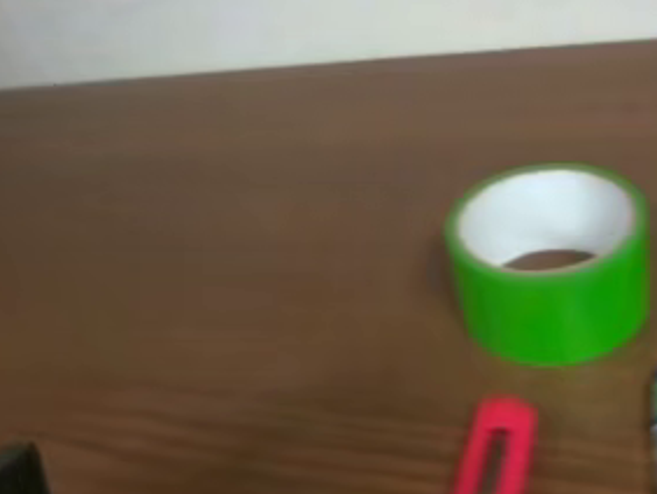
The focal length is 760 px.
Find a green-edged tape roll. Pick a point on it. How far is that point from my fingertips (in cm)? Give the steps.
Where the fingertips would meet: at (418, 483), depth ≈ 9.5 cm
Green-edged tape roll: at (553, 315), depth ≈ 32.0 cm
Ahead = object depth − fingertip depth = 32.0 − 9.5 = 22.5 cm
Right of the fingertips ≈ 5.7 cm
Down from the fingertips ≈ 1.2 cm
Distance = √(ahead² + right² + down²) = √(22.5² + 5.7² + 1.2²) = 23.2 cm
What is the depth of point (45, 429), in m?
0.362
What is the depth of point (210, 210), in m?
0.504
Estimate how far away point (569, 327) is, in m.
0.324
